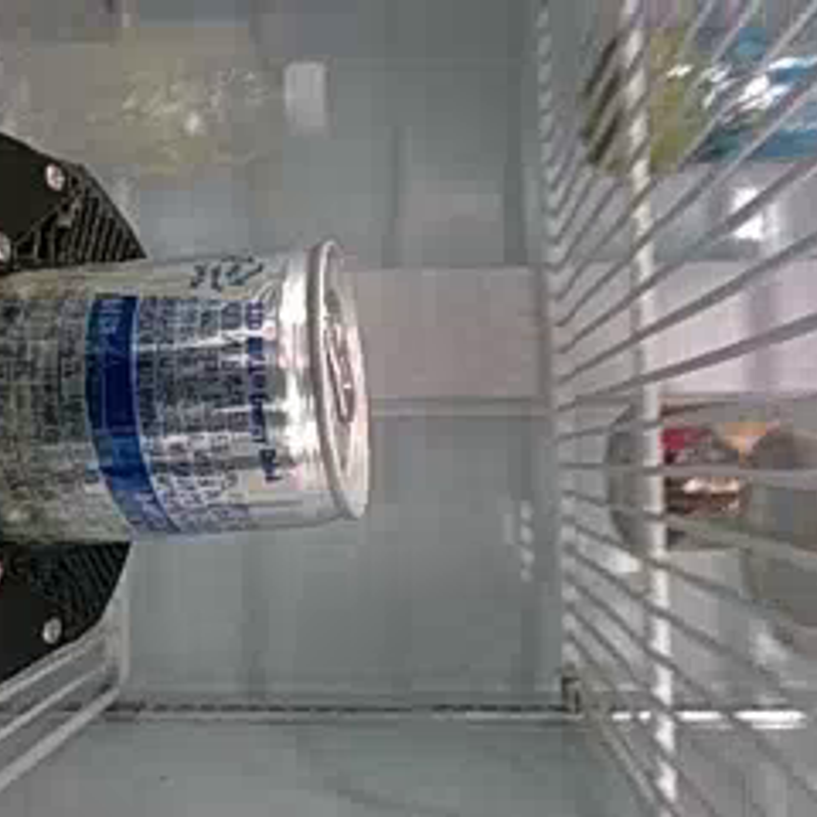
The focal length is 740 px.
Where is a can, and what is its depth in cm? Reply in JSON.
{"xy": [117, 399], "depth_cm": 12.2}
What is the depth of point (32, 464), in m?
0.125
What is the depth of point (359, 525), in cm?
48.4
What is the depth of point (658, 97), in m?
0.311
